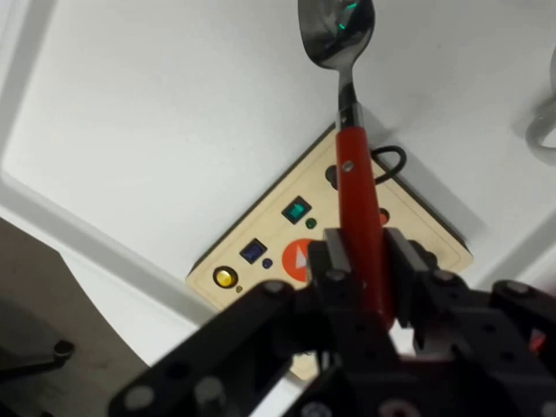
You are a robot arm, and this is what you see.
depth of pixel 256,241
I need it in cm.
35.7 centimetres
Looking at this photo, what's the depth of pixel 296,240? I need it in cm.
35.1 centimetres
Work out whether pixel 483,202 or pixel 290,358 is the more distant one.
pixel 483,202
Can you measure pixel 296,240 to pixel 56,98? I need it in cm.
24.0 centimetres
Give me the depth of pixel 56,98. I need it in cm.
36.9 centimetres
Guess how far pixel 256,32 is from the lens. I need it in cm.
32.0 centimetres
